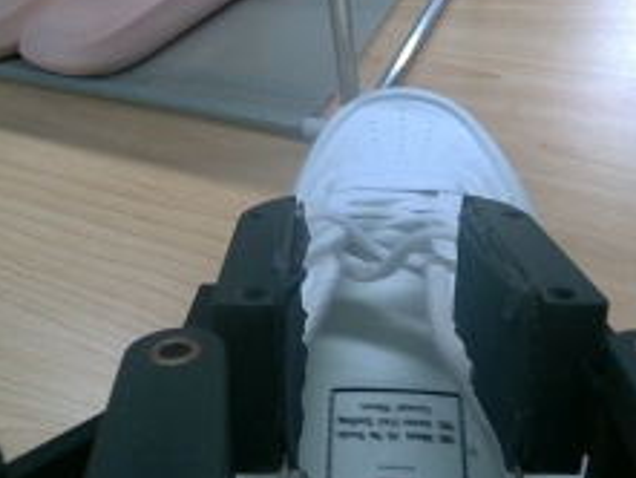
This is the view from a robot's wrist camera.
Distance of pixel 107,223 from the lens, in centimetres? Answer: approx. 32.0 cm
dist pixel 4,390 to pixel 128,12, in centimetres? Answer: approx. 24.9 cm
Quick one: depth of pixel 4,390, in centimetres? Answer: approx. 26.3 cm
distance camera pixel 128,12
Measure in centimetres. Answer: approx. 39.9 cm
